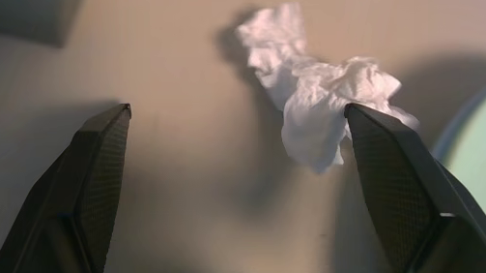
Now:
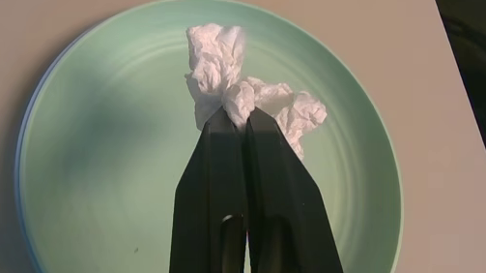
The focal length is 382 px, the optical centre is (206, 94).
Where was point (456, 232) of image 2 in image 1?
out of view
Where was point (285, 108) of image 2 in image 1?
moved
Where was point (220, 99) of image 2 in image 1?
moved
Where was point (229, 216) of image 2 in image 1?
on the gripper
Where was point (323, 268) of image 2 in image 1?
on the gripper
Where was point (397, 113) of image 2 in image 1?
out of view
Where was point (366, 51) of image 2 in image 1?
out of view
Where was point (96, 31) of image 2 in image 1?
out of view
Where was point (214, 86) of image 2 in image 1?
moved
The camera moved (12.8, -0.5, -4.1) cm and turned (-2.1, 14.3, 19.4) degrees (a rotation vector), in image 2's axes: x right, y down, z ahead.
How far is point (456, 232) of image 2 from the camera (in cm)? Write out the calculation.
Match in image 1: out of view, so can't triangulate
Estimated depth ≈ 26.4 cm
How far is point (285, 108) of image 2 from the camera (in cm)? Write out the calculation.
Match in image 1: it moved, so can't triangulate
Estimated depth ≈ 13.3 cm
